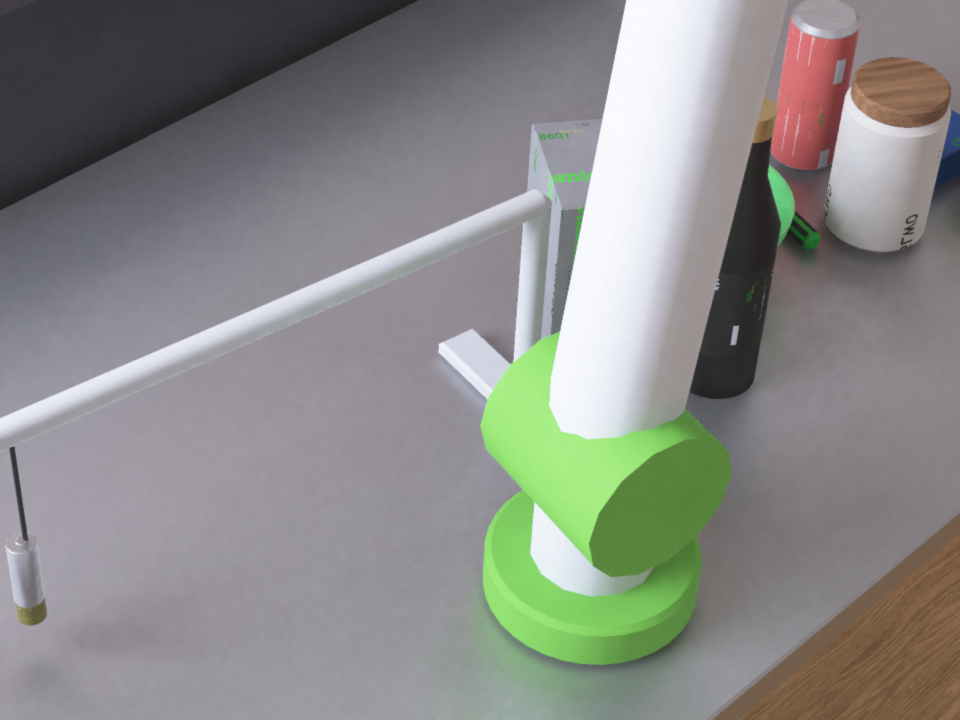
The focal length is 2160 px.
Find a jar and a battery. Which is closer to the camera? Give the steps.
Jar: at (887, 154), depth ≈ 158.5 cm
Battery: at (26, 578), depth ≈ 127.9 cm
Compare the depths: 127.9 < 158.5
Closer to the camera: battery
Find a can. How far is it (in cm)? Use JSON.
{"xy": [814, 83], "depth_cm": 166.3}
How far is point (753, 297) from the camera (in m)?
1.466
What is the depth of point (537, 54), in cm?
183.1
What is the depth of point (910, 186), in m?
1.605
